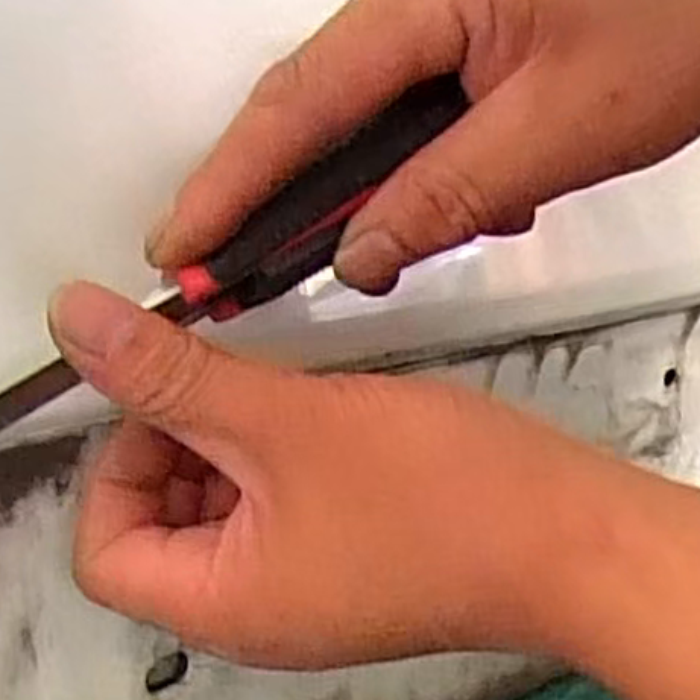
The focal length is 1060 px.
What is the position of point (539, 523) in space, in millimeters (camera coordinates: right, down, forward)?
(41, 38, 233)

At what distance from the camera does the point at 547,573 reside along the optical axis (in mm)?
230

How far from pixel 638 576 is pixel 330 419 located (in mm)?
74

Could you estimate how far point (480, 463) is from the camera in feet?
0.789

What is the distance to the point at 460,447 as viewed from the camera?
243 millimetres

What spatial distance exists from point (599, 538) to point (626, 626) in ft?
0.062

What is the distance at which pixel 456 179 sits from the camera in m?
0.254

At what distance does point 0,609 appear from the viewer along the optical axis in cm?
29.2

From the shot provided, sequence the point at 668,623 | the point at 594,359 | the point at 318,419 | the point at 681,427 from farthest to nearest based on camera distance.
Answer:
the point at 681,427, the point at 594,359, the point at 318,419, the point at 668,623

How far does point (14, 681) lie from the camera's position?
0.301 meters

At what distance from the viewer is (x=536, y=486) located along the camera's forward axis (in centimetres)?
23.8

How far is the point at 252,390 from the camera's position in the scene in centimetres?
24.9

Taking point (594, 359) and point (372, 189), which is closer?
point (372, 189)

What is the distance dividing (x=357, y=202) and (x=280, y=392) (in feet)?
0.177

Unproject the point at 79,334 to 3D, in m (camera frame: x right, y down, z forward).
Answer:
(-0.063, -0.004, 0.245)

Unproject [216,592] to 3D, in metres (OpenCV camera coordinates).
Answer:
(-0.032, 0.058, 0.251)

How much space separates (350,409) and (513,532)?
0.046 m

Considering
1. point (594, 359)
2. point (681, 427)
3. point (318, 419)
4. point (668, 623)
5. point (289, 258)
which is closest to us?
point (668, 623)

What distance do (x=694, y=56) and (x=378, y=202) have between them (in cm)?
7.8

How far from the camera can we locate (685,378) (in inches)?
19.41

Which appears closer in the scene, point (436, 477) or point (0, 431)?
point (436, 477)

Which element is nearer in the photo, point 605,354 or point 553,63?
point 553,63

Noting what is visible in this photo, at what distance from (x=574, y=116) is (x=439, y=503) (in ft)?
0.301
